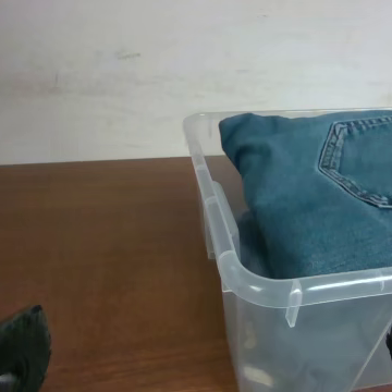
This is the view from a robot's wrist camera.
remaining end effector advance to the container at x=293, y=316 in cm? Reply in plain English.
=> The fingertips would draw even with the container at x=293, y=316 after a forward move of 6.1 cm.
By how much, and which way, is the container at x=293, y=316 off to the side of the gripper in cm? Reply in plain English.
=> The left/right gap between the gripper fingers and the container at x=293, y=316 measures 3.6 cm right.
